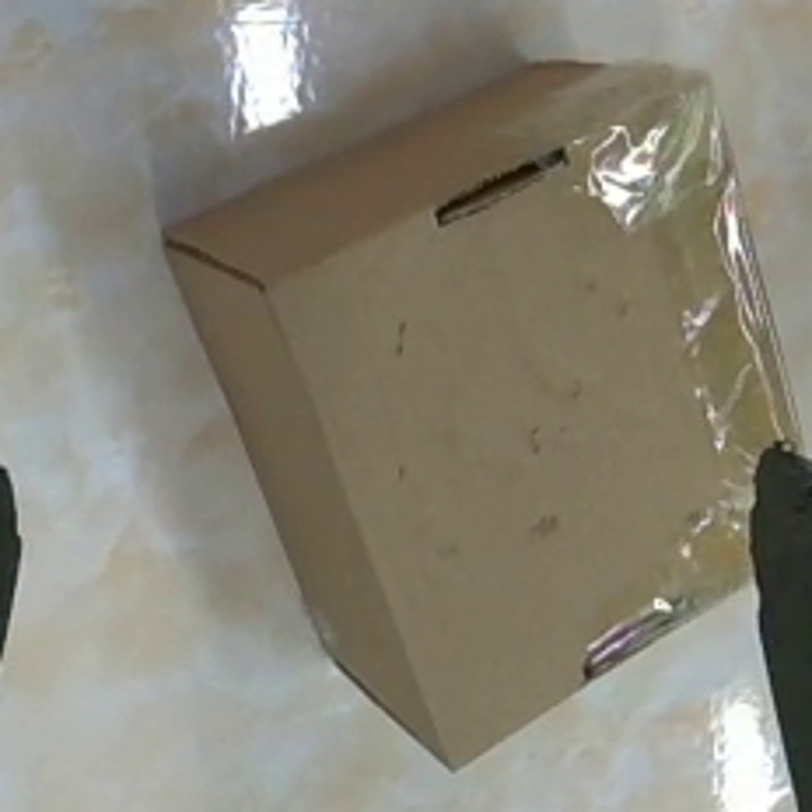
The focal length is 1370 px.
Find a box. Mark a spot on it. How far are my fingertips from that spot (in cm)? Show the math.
Where the fingertips would meet: at (376, 493), depth ≈ 14.9 cm
Box: at (484, 330), depth ≈ 26.0 cm
Ahead = object depth − fingertip depth = 26.0 − 14.9 = 11.1 cm
Right of the fingertips ≈ 2.1 cm
Down from the fingertips ≈ -1.7 cm
Total distance = √(ahead² + right² + down²) = √(11.1² + 2.1² + (-1.7)²) = 11.4 cm
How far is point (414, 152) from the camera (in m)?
0.278
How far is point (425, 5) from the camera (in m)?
0.309
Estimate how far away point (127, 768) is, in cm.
31.1
